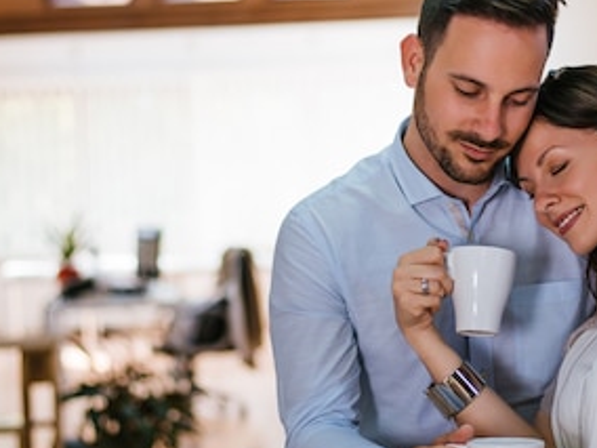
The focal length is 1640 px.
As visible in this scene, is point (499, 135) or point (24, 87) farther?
point (24, 87)

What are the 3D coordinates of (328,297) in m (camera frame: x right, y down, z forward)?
(0.04, 0.10, 2.17)

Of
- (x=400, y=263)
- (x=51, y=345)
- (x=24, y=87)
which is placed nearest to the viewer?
(x=400, y=263)

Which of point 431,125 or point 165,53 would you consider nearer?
point 431,125

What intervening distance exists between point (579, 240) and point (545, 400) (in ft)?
0.85

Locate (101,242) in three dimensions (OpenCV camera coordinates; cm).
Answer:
(-156, 15, 1313)

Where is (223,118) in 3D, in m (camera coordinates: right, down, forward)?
(-0.60, -0.84, 13.21)

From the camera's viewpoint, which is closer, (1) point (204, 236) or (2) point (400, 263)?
(2) point (400, 263)

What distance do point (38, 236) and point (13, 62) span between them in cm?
138

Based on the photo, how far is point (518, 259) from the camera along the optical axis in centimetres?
226

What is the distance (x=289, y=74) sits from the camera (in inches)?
520

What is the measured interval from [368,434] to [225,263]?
6992mm

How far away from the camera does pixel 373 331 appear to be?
2174 mm

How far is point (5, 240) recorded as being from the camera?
512 inches

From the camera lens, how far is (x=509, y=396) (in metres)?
2.22

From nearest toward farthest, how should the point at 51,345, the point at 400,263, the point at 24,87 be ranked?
the point at 400,263 < the point at 51,345 < the point at 24,87

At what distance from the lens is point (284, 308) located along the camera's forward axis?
216 cm

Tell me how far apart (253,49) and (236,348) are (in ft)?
14.9

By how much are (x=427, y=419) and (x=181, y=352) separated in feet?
22.7

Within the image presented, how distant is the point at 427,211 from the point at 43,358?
14.3 feet

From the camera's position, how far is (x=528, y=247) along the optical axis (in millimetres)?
2248

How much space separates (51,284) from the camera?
1268cm
